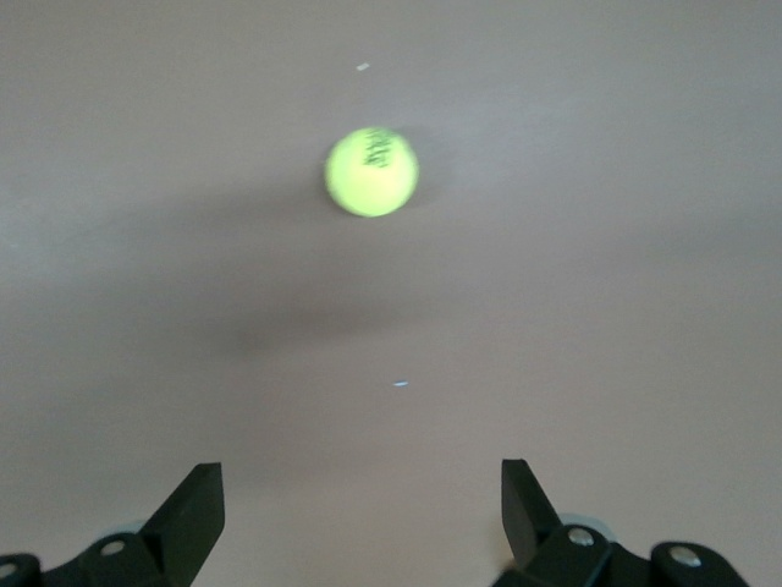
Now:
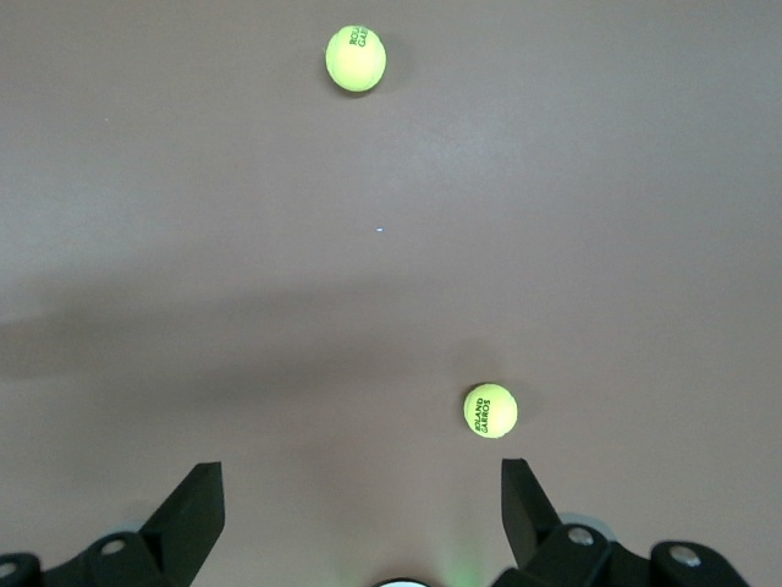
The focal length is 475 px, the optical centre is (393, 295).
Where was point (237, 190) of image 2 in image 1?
[207, 337]
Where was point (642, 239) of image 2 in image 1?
[738, 386]
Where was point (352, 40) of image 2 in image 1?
[368, 160]
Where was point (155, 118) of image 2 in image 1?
[85, 244]
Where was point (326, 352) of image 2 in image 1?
[332, 528]
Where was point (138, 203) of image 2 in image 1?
[70, 355]
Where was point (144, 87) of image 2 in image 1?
[66, 202]
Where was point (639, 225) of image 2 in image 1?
[736, 371]
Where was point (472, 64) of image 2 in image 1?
[531, 169]
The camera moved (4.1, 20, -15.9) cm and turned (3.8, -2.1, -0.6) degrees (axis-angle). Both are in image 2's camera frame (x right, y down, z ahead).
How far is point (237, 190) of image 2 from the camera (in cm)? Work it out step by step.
Same point in image 1: (207, 337)
Lens distortion: small
Without the rotation = (207, 337) rotated by (-3.8, 2.1, 0.6) degrees = (225, 366)
Disparity in y = 366 − 190 = 176 px
Pixels from centre = 366 − 295 = 71 px
Depth = (focal length × move down − pixels from centre × move ahead) ÷ disparity = (475 × 20 − 71 × (-15.9)) ÷ 176 = (9500 − (-1128.9)) ÷ 176 = 10628.9 ÷ 176 = 60.4 cm
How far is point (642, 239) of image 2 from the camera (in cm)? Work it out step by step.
Same point in image 1: (738, 386)
Lens distortion: small
Without the rotation = (738, 386) rotated by (-3.8, 2.1, 0.6) degrees = (770, 426)
Disparity in y = 426 − 239 = 187 px
Pixels from centre = 426 − 295 = 131 px
Depth = (focal length × move down − pixels from centre × move ahead) ÷ disparity = (475 × 20 − 131 × (-15.9)) ÷ 187 = (9500 − (-2082.9)) ÷ 187 = 11582.9 ÷ 187 = 61.9 cm
